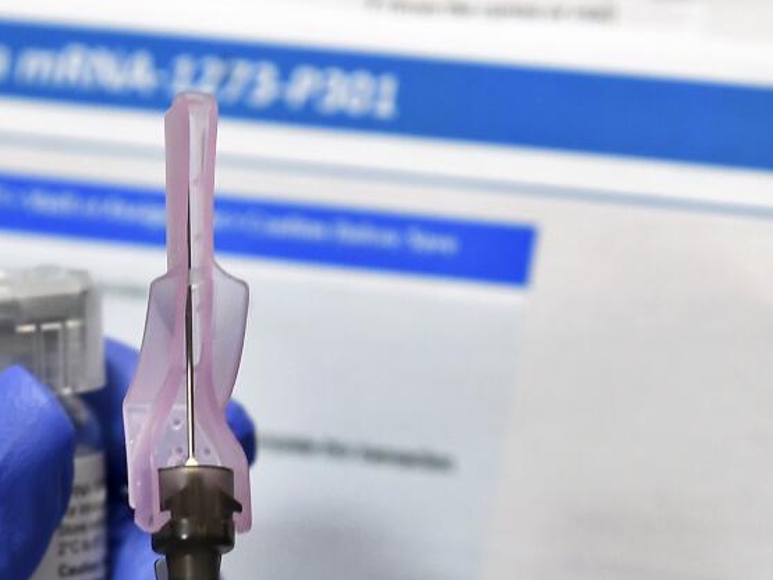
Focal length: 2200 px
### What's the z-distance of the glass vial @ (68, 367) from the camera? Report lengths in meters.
About 0.23 m

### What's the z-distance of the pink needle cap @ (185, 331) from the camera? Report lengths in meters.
About 0.21 m

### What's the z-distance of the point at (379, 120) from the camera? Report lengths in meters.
About 0.29 m

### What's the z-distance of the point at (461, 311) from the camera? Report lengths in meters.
About 0.28 m

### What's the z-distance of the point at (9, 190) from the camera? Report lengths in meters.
About 0.30 m

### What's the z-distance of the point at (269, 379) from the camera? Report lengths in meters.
About 0.29 m

